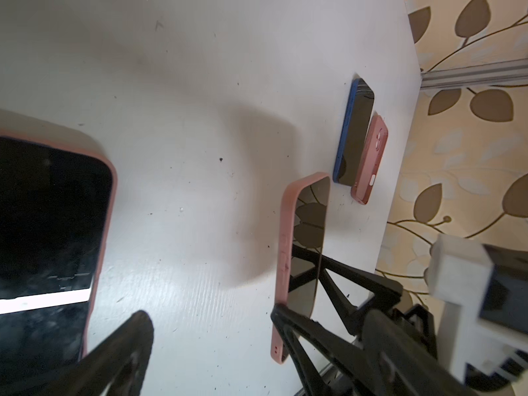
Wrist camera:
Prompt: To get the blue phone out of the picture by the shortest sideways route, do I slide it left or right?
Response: Right.

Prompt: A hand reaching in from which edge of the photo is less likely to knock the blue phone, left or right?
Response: Left.

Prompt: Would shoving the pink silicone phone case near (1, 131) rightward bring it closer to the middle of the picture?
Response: Yes.

